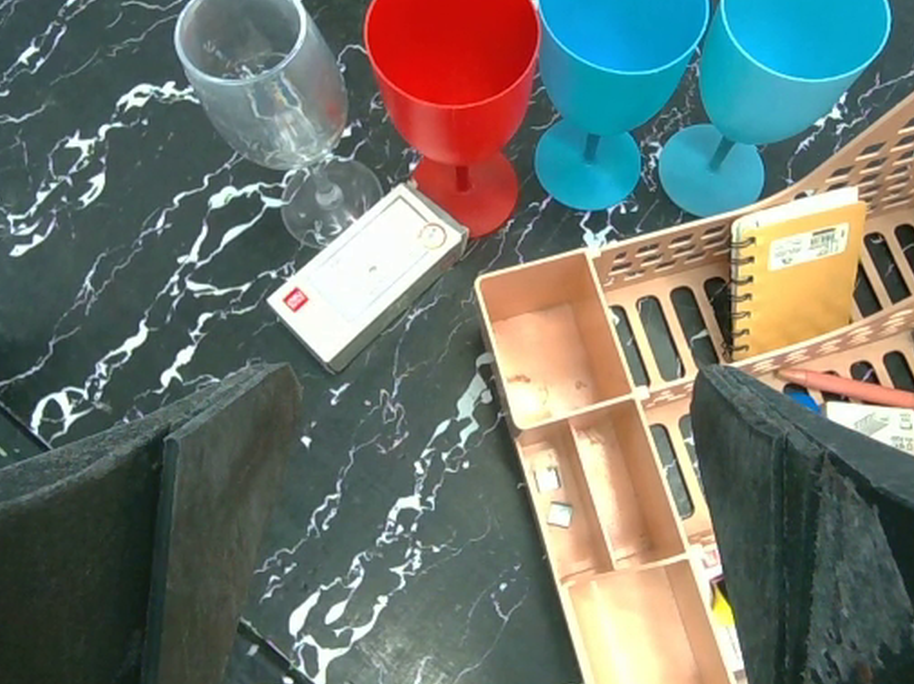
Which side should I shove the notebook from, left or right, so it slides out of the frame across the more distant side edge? right
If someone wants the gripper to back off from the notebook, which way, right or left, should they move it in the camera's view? left
